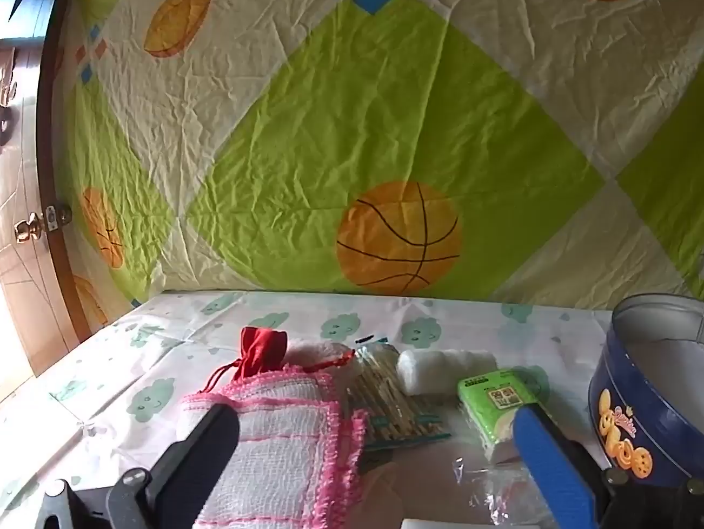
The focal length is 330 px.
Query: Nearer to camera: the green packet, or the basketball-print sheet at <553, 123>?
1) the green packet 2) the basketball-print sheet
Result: 1
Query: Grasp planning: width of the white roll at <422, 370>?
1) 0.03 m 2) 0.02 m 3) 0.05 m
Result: 1
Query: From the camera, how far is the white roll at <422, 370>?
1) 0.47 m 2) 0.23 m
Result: 2
